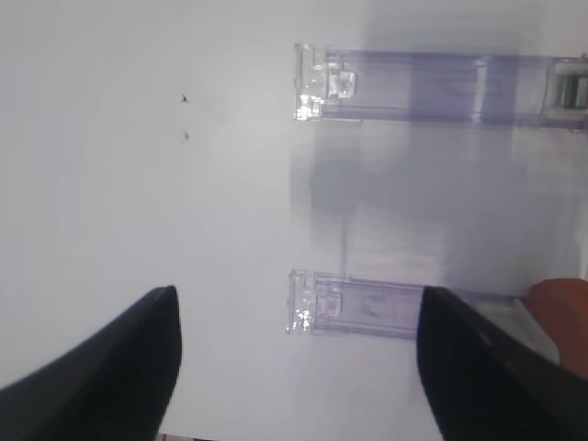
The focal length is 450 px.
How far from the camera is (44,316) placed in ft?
0.970

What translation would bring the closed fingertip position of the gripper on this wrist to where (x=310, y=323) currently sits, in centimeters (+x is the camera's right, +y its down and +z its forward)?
(0.8, 4.7, 15.3)

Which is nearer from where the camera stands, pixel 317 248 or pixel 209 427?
pixel 317 248

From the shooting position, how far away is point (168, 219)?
27.0cm

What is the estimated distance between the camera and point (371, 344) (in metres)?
0.273

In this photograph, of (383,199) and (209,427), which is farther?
(209,427)

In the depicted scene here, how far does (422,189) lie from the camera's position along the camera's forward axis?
24.8 cm

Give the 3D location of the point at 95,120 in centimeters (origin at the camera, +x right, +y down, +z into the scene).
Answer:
(-11.5, -4.6, 26.1)

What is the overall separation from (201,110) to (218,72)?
0.076 ft

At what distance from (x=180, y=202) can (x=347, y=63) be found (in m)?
0.124

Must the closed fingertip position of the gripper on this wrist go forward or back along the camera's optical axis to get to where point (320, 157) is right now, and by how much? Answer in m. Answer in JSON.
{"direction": "forward", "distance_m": 0.130}

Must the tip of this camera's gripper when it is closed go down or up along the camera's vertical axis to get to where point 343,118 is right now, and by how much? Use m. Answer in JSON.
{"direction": "up", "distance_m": 0.072}

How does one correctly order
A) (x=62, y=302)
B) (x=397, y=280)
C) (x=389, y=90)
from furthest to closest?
(x=62, y=302) → (x=397, y=280) → (x=389, y=90)

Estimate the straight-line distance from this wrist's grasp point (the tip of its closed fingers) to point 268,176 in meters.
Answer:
0.142

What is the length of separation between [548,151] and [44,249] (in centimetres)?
29.8

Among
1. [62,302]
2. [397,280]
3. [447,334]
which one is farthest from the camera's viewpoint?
[62,302]

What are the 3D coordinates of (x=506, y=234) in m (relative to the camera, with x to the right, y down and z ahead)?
(0.116, 0.019, 0.248)

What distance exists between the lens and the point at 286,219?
0.857 feet

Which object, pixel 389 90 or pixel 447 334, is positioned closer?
pixel 447 334

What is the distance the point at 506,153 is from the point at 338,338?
0.142m

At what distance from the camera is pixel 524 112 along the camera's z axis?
233 mm

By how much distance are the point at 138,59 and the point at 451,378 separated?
0.227m

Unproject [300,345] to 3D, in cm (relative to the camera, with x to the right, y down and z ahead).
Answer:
(0.4, 9.0, 27.8)

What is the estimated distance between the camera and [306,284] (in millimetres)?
269

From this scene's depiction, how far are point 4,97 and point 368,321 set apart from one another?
251mm

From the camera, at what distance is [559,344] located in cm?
20.0

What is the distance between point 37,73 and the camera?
0.259 m
